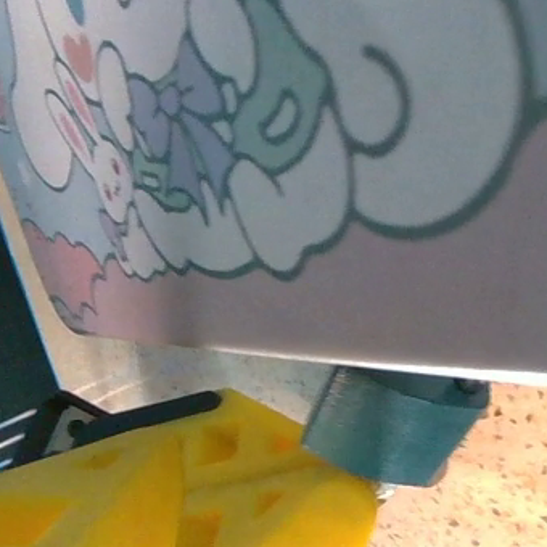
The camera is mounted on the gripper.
From the fingertips, how far forward (along the gripper axis) is the padlock at pixel (388, 427) (metres)? Roughly is fine. Digits only.
Answer: 0.01
